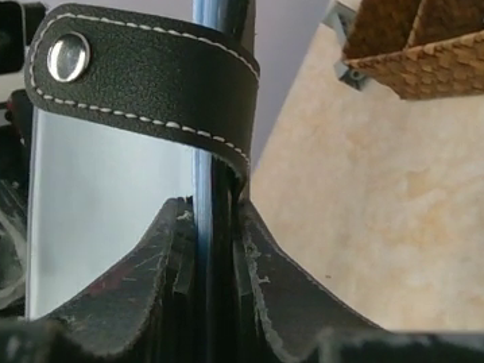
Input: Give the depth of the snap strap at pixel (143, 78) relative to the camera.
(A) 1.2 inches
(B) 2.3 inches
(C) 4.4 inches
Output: (C) 4.4 inches
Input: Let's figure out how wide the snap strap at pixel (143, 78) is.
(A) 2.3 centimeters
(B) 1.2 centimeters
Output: (A) 2.3 centimeters
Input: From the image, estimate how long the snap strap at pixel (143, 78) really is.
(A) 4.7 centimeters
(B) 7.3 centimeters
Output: (A) 4.7 centimeters
